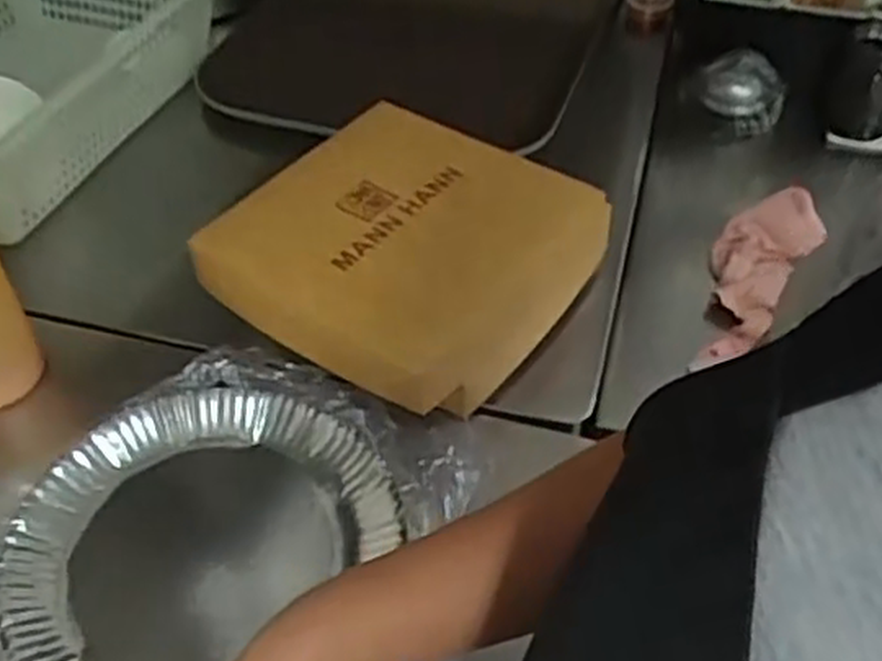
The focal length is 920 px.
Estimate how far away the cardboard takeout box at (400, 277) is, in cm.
65.7
